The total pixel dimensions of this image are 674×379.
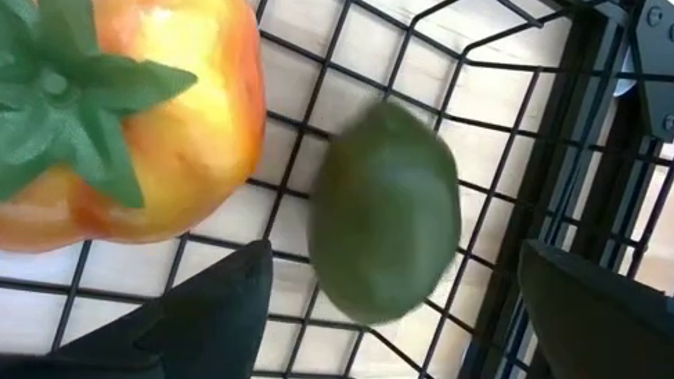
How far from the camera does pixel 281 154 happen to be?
170 millimetres

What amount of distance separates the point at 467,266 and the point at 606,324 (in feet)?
0.485

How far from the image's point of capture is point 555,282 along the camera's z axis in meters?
0.087

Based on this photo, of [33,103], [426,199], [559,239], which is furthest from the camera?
[559,239]

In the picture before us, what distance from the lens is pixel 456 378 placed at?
0.775 ft

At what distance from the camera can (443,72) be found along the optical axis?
0.190 m

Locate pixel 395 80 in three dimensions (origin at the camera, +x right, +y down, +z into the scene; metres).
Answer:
(0.024, -0.044, 0.183)

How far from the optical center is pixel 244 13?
0.343 feet

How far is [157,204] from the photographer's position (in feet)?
0.309

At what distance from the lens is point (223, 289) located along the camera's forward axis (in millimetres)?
79

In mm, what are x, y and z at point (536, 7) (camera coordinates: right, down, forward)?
(91, -83, 198)

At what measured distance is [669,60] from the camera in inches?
8.51

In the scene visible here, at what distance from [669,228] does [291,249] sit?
0.840 ft

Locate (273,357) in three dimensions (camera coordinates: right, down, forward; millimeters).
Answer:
(-26, 70, 189)

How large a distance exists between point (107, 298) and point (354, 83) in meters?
0.117

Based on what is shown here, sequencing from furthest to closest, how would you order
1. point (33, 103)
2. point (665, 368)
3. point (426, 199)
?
point (426, 199)
point (33, 103)
point (665, 368)

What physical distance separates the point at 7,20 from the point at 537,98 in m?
0.203

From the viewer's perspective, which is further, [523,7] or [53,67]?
[523,7]

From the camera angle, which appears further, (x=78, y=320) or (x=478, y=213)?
(x=478, y=213)

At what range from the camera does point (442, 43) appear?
187 mm

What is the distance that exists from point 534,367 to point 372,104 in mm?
170

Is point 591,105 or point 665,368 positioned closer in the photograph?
point 665,368

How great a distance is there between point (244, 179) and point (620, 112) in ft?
0.695
